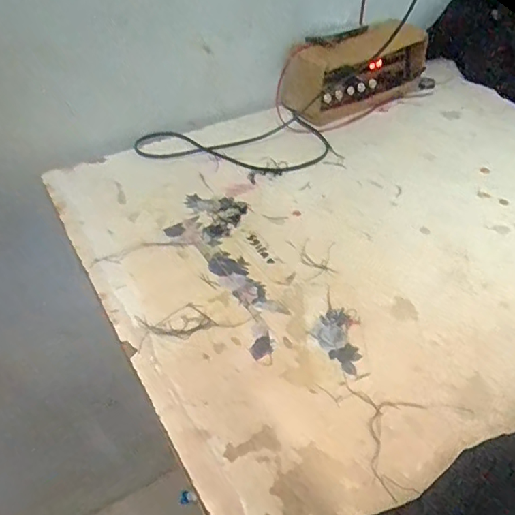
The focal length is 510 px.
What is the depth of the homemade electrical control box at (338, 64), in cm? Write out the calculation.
Opposite edges: (279, 96), (428, 43)
True size: about 20.4 cm
Apparent size = sqrt((428 - 279)^2 + (96 - 43)^2) = 158 px
Depth = focal length * true size / apparent size = 510 * 20.4 / 158 = 65.8 cm
